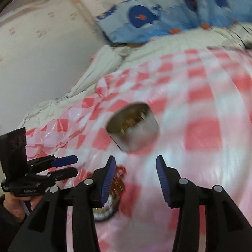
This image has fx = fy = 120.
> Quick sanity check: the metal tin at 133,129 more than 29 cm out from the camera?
No
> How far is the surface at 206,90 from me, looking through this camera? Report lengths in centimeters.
20.5 cm
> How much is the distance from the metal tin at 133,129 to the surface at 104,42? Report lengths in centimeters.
119.4 cm
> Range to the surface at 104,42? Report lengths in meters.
0.991 m
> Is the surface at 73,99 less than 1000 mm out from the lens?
Yes
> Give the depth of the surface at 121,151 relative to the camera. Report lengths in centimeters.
24.2 cm
